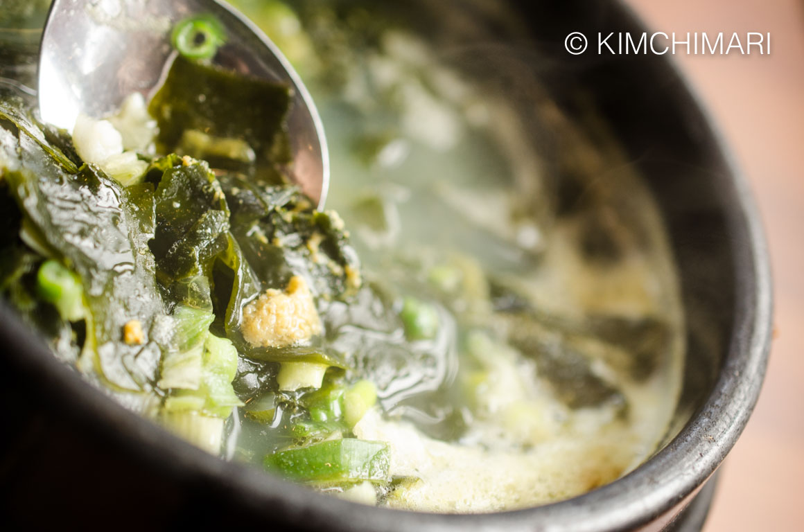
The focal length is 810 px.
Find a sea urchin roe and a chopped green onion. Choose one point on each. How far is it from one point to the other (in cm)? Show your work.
Sea urchin roe: at (281, 316), depth ≈ 13.9 cm
Chopped green onion: at (333, 462), depth ≈ 12.8 cm
Gap across the image ≈ 2.4 cm
Depth gap = 13.9 - 12.8 = 1.1 cm
Total distance = sqrt(gap across the image^2 + depth gap^2) = sqrt(2.4^2 + 1.1^2) = 2.6 cm
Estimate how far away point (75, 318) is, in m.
0.116
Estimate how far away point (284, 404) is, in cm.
13.7
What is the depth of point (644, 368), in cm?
18.3
